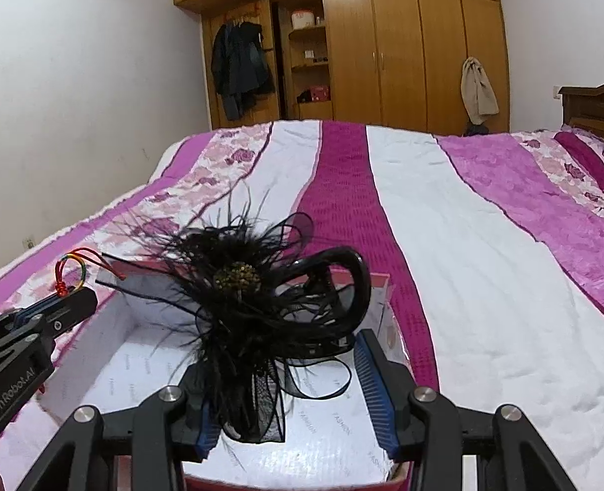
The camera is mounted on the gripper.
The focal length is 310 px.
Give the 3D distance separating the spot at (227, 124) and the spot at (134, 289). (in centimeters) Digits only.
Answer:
311.6
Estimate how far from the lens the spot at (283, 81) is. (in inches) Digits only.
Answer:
106.5
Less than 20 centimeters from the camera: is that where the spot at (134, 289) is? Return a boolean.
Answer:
false
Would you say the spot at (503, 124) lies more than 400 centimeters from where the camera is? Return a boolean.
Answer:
false
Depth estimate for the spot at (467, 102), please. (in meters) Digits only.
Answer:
2.028
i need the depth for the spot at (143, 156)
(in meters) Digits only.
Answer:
2.085
